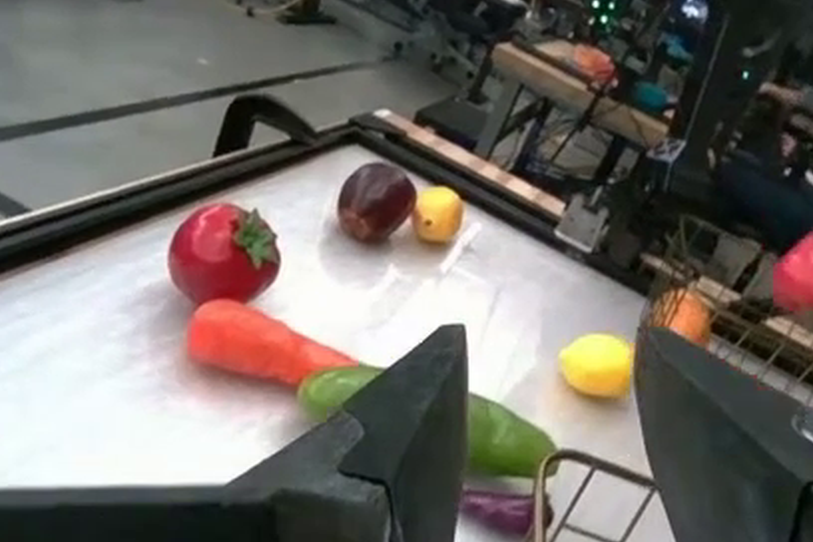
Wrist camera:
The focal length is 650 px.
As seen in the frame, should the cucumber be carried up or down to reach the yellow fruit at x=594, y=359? up
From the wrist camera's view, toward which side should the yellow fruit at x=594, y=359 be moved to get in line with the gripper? left
